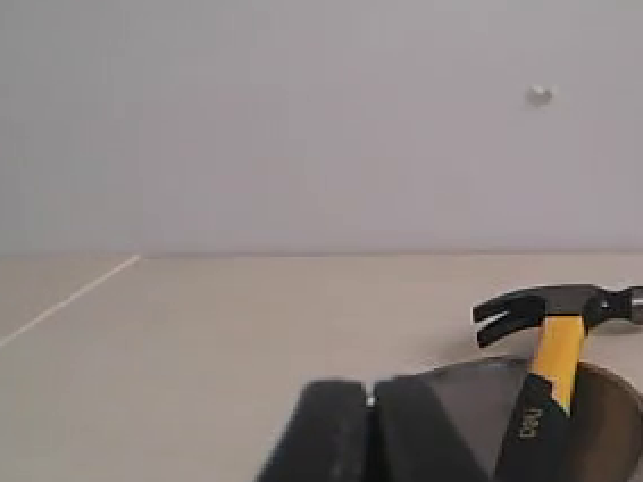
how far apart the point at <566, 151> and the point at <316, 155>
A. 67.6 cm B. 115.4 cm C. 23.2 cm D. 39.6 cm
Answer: C.
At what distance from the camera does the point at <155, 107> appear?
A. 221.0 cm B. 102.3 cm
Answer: B.
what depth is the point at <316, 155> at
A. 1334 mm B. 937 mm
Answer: B.
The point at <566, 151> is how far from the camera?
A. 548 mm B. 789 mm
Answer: B.
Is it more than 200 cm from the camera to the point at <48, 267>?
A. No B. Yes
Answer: A.
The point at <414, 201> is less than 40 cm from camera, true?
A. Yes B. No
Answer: B.
